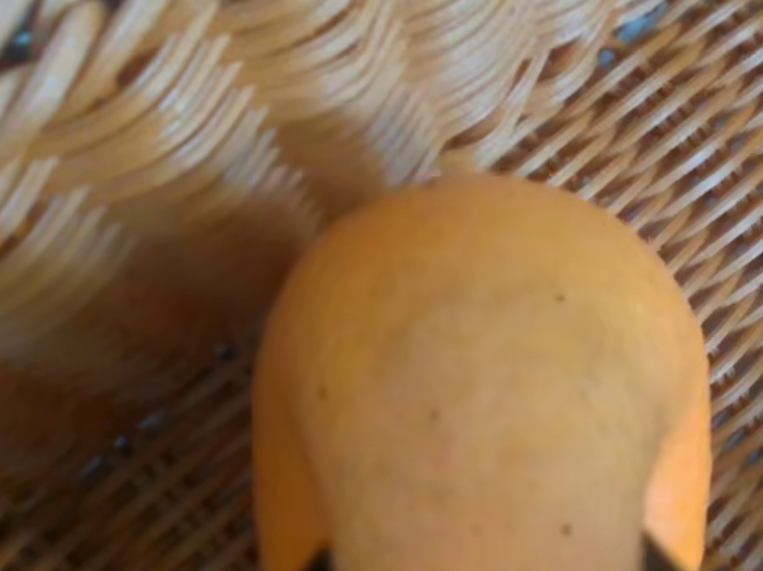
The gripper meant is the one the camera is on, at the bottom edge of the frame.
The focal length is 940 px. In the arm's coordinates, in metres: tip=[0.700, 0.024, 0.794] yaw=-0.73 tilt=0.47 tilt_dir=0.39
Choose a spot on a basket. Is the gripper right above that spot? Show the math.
Basket: at (169, 115)
Going straight down, the gripper lands at: (423, 505)
Gap right in the picture ≈ -0.038 m
Gap up in the picture ≈ 0.053 m
Picture right, in the arm's axes = (cos(yaw), sin(yaw)) = (cos(-0.73), sin(-0.73)) = (0.745, -0.667)
Picture up, in the arm's axes = (-sin(yaw), cos(yaw)) = (0.667, 0.745)
Move = gap right · picture right + gap up · picture up = -0.038 · (0.745, -0.667) + 0.053 · (0.667, 0.745) = (0.007, 0.065) m
New position = tip + move = (0.700, 0.024) + (0.007, 0.065) = (0.707, 0.089) m
Length of the move = √(0.007² + 0.065²) = 0.065 m
Lined up (within 0.02 m)? 0.065 ≥ 0.02, so no
